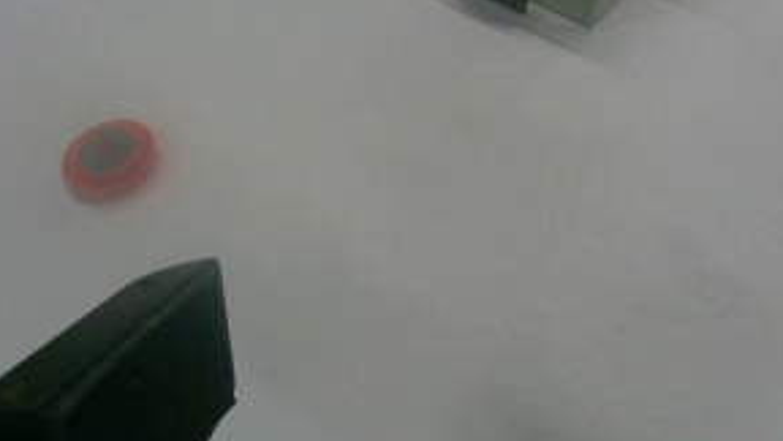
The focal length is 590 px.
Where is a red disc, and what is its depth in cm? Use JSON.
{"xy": [112, 153], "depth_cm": 18.9}
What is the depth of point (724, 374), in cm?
15.9
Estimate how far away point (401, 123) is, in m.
0.203
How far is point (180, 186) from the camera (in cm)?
19.1
